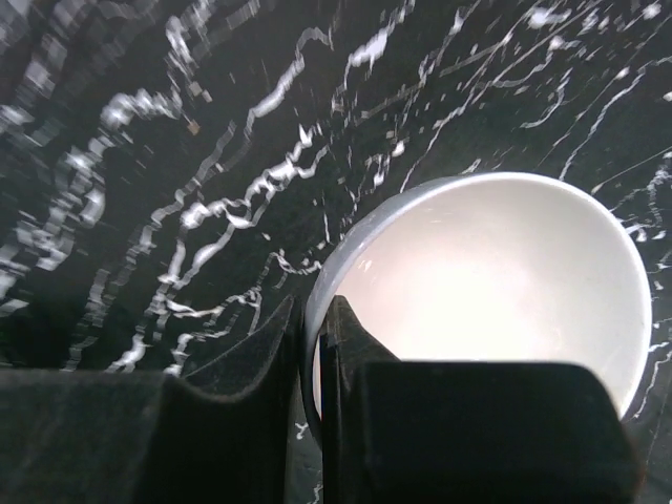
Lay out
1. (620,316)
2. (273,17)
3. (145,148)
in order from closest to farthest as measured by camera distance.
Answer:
1. (620,316)
2. (273,17)
3. (145,148)

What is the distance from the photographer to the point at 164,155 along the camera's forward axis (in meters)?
0.296

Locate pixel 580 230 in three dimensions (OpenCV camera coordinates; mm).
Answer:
(97, -10, 163)

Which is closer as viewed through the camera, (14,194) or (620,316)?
(620,316)

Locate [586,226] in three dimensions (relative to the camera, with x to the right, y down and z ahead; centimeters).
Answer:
(9.9, -1.2, 16.2)

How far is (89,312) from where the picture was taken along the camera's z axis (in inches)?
12.04

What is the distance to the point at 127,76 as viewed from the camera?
30.9 cm

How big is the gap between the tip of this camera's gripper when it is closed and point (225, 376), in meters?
0.076

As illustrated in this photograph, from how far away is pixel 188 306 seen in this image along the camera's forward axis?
0.285 m

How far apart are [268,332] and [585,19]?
0.254 metres

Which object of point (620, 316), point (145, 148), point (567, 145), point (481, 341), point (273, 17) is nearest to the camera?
point (620, 316)

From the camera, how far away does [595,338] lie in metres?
0.165

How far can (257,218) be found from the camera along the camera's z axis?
27.5 centimetres

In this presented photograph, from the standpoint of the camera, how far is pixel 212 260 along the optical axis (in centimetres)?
28.2

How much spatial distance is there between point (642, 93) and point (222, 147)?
25.3cm

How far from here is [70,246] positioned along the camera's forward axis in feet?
1.028

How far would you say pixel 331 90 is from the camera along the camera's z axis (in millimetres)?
267

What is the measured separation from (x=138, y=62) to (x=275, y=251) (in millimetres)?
183

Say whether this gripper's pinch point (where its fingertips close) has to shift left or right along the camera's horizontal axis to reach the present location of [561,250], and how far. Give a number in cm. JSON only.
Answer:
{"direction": "right", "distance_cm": 10.1}

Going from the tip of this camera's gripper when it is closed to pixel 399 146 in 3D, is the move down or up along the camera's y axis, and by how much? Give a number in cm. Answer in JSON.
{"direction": "up", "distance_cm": 8.4}

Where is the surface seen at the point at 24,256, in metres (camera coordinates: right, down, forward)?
(-0.248, 0.001, 0.325)

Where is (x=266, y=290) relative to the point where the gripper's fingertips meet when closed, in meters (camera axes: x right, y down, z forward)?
(-0.038, 0.006, 0.121)

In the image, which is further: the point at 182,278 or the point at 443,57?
the point at 182,278

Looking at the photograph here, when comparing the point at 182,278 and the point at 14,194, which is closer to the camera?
the point at 182,278

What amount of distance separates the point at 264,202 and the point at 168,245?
0.256 feet

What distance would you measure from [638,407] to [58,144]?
42.7cm

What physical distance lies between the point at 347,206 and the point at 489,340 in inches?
4.71
